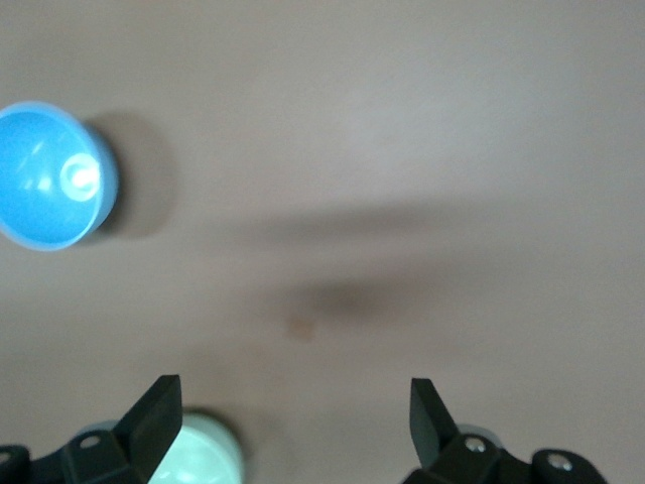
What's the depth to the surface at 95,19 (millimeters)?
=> approx. 384 mm
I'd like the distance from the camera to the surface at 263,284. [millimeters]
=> approx. 409 mm
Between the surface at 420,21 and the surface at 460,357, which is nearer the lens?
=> the surface at 420,21
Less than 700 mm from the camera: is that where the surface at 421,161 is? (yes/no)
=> yes
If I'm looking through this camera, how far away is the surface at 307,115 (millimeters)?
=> approx. 370 mm
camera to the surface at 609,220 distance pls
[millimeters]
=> approx. 348 mm
